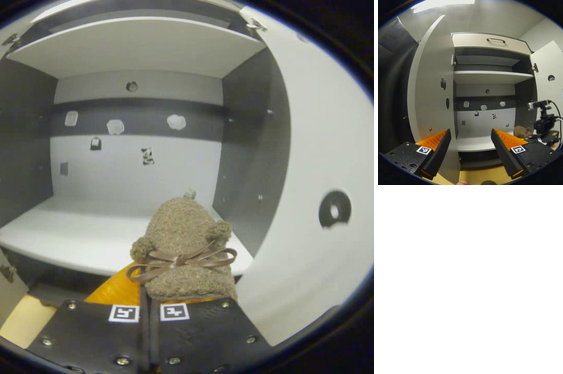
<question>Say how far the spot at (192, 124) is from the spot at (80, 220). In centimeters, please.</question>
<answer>Roughly 39 cm.</answer>
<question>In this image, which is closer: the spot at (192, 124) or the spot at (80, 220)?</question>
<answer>That would be the spot at (80, 220).</answer>
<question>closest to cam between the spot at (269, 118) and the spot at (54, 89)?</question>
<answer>That would be the spot at (269, 118).</answer>
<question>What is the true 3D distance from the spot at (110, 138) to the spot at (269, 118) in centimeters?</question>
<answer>The distance is about 38 cm.</answer>
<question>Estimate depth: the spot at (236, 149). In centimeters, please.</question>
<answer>36 cm.</answer>
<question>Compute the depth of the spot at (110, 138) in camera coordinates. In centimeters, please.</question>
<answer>It's 39 cm away.</answer>
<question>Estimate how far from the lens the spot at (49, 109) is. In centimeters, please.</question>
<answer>Depth: 30 cm.</answer>
